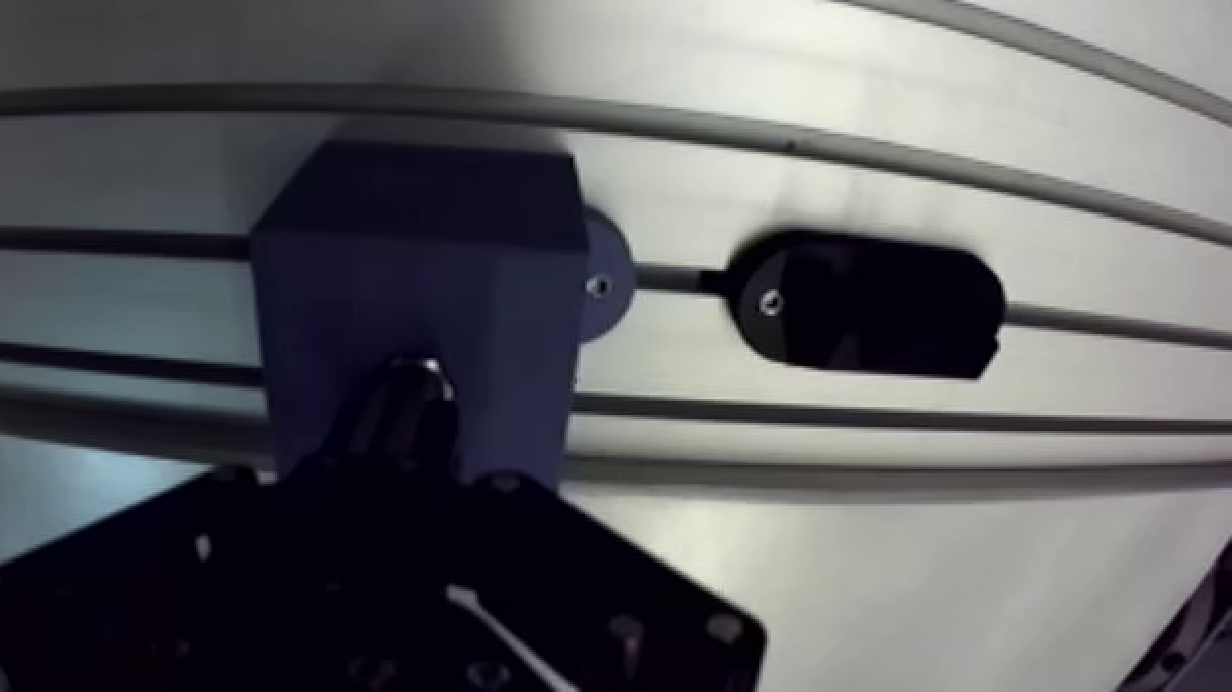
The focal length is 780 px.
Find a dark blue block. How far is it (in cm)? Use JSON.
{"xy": [417, 241], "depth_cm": 16.3}
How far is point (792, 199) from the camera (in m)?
0.231
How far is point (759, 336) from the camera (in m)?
0.244
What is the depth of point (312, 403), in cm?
18.2
